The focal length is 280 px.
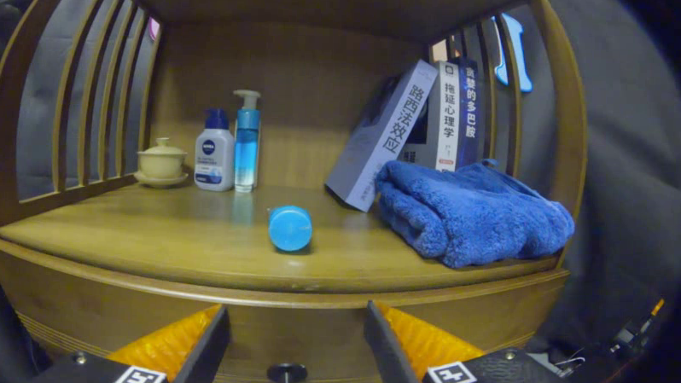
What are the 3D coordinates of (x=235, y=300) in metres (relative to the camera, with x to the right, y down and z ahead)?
(-0.056, 0.069, 0.134)

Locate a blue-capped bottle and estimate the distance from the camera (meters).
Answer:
(292, 228), 0.191 meters

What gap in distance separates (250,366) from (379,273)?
0.366ft

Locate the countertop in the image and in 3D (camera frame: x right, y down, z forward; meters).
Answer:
(189, 244), at (-0.111, 0.045, 0.182)

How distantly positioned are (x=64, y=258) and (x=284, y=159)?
40.9cm

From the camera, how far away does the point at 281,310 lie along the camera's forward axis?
0.453 feet

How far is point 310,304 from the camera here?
0.469 feet

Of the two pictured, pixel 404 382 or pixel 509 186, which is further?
pixel 509 186

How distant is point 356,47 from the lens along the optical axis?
19.19 inches

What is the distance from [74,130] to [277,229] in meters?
0.537

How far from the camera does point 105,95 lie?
26.3cm

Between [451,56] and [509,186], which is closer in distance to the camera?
[509,186]

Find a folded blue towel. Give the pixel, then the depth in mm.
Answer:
(470, 214), 191 mm

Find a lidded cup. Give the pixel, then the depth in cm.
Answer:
[161, 163], 35.3 cm

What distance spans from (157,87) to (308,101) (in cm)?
29.6

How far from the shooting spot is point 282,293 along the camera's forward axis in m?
0.153

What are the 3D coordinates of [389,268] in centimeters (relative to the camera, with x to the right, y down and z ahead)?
(3.6, 6.1, 18.8)

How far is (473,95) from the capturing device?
360mm

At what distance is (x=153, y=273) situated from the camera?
0.137 meters

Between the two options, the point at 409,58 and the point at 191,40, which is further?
the point at 409,58

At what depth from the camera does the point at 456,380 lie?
0.208 feet
